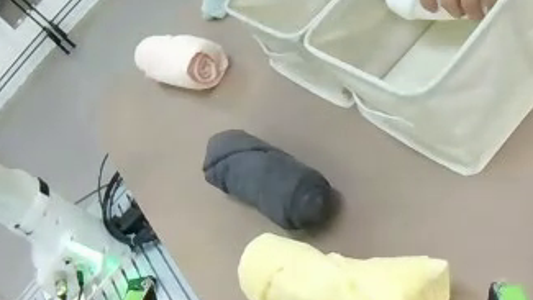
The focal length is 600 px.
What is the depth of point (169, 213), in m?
0.873
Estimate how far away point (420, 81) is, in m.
0.741
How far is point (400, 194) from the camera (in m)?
0.665
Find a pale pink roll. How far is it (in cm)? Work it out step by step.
Position in the image: (176, 59)
Opposite edges: (181, 36), (181, 87)
Span in the image = 87 − 36 = 51 px
Actual span ≈ 8.8 cm
Depth = focal length × actual span ÷ span in the image = 600 × 8.8 ÷ 51 = 103.5 cm
